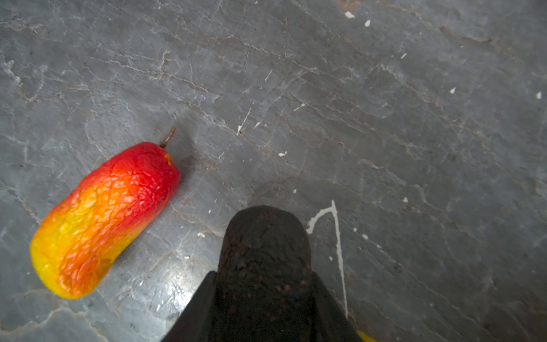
Ranking the surface at (47, 63) and the surface at (83, 323) by distance from the camera, which comes out farther? the surface at (47, 63)
If I'm looking through this camera, how far away is the surface at (157, 230), in cm? No need to be exact. 12 cm
what is distance of the surface at (465, 250) to the camera
Measure in cm. No need to be exact. 12 cm
Range to the surface at (428, 97), in cm? No need to be exact. 13 cm
If you measured straight from the surface at (47, 63) to the surface at (268, 155) with a ruler, what would you get, in cm? No need to be exact. 17 cm
Along the viewing direction, how far away is the surface at (268, 155), in cm? No need to be exact. 13 cm
